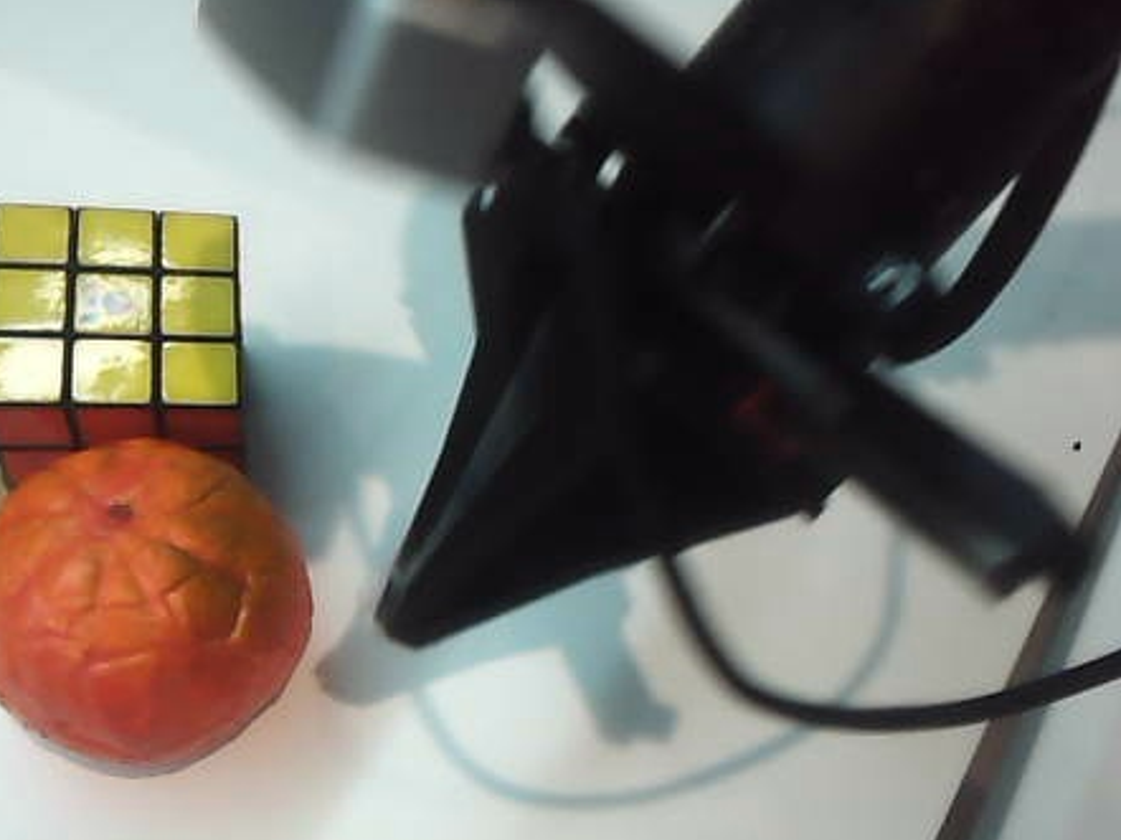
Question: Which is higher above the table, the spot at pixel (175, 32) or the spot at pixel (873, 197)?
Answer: The spot at pixel (873, 197).

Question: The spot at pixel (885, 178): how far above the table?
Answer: 173mm.

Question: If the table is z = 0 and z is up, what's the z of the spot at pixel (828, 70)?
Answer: 179mm.

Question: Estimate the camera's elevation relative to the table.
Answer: 296mm.

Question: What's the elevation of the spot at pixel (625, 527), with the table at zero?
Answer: 122mm.

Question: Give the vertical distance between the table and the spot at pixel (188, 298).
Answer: 59mm.

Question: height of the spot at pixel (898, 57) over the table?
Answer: 184mm.

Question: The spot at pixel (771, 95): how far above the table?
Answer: 174mm.

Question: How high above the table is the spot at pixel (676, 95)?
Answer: 181mm.

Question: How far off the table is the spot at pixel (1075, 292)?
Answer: 0mm.

